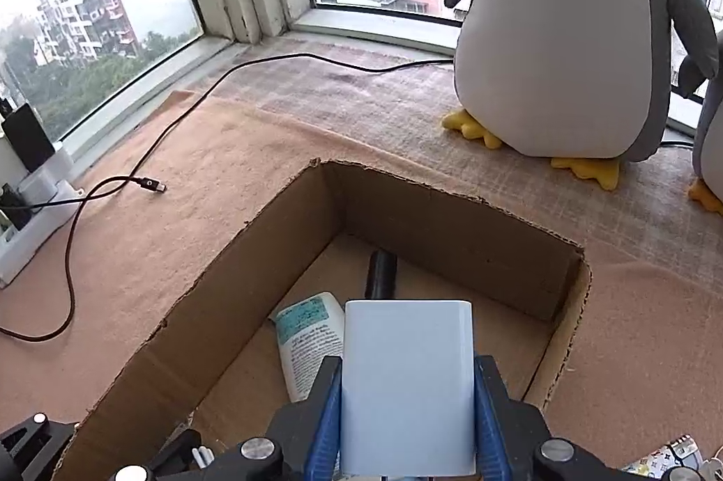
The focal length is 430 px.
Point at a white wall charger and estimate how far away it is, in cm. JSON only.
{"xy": [406, 353], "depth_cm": 10.5}
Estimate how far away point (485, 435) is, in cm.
8.8
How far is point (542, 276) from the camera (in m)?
0.216
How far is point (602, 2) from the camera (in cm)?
21.8
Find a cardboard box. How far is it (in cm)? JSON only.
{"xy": [208, 363], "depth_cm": 22.3}
